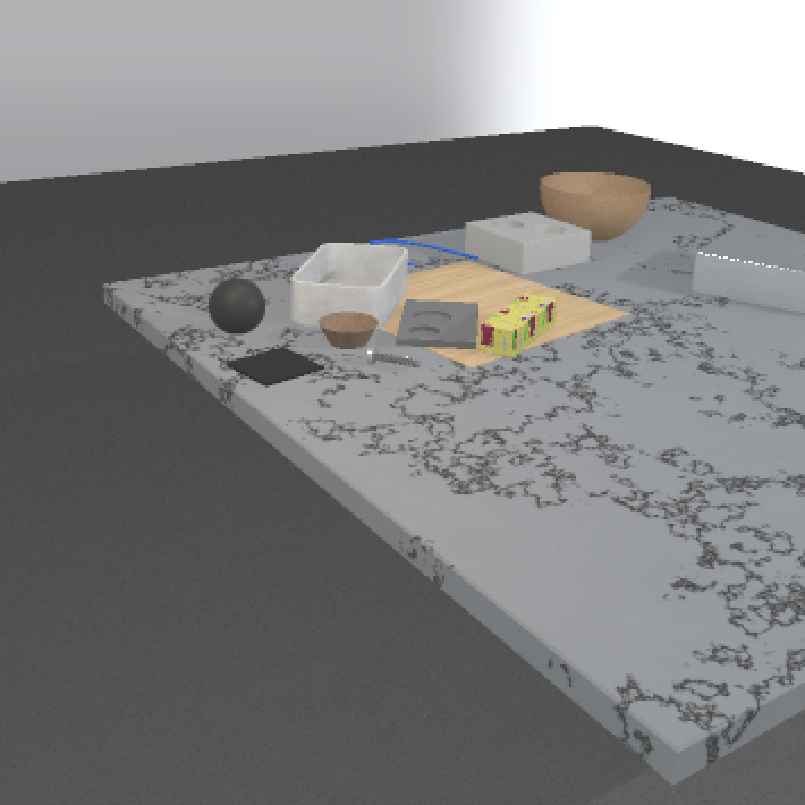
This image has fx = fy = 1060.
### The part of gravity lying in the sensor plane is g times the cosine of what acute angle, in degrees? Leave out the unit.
24

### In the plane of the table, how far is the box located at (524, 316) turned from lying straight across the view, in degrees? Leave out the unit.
61

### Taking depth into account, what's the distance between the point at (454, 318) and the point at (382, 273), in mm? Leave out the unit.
187

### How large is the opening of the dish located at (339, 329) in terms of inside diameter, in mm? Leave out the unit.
65

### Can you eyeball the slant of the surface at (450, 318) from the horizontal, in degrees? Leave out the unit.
4

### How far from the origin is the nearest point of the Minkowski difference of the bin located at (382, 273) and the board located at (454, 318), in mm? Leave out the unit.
11

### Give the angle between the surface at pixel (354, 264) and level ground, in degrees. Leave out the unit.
90

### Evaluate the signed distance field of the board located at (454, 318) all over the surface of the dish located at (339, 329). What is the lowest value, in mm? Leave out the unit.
26

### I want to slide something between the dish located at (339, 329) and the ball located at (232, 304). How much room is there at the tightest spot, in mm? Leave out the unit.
67

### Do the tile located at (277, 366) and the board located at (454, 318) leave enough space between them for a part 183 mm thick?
No

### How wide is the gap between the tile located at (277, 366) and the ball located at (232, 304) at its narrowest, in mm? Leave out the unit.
49

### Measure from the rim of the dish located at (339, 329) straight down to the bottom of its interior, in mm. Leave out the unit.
20

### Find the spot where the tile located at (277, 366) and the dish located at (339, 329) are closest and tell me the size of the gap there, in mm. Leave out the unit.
43

